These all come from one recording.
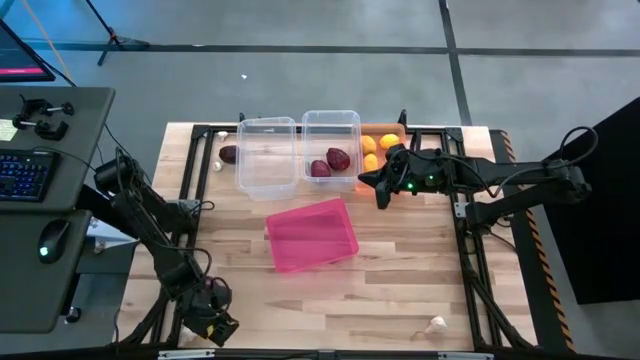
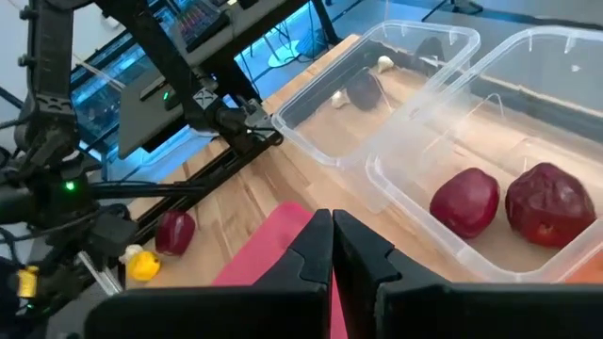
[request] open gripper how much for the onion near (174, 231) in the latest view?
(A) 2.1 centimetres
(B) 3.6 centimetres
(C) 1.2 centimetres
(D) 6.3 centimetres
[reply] D
